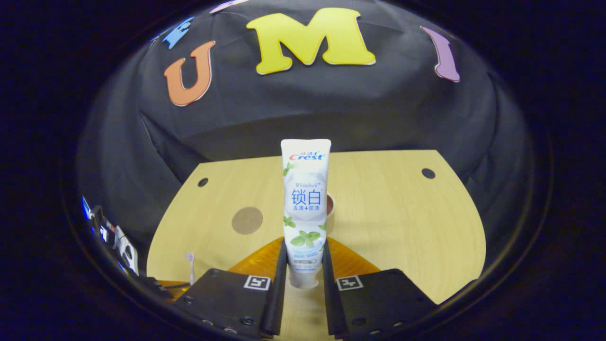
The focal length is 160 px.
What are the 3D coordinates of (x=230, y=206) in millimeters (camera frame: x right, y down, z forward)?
(-172, 60, 356)

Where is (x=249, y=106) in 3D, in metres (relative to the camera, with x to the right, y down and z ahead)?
(-0.146, -0.260, 0.382)

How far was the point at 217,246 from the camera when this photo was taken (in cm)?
27.3

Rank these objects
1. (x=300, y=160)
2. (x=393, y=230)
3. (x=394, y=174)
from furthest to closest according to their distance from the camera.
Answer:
(x=394, y=174), (x=393, y=230), (x=300, y=160)

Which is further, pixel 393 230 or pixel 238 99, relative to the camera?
pixel 238 99

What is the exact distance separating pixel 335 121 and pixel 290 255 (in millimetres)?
396

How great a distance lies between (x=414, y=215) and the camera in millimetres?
243

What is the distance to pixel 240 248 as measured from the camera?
0.867 ft

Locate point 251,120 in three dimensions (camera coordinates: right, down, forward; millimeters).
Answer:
(-147, -223, 420)

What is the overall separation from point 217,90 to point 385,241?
60.1cm

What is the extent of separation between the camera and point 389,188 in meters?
0.308

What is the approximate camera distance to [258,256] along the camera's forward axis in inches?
3.95

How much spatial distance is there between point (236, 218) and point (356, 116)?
42.0 centimetres

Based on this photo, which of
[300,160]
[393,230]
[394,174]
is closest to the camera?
[300,160]

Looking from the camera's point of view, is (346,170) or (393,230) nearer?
(393,230)

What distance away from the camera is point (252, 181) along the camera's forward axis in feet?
1.372

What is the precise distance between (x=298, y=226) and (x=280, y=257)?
3.0 centimetres

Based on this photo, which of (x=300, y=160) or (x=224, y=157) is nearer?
(x=300, y=160)

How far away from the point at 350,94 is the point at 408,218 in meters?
0.351

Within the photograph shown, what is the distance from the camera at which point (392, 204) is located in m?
0.275

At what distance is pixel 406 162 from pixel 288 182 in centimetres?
40.4

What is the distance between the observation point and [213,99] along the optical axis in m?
0.363

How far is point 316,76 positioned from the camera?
297 mm
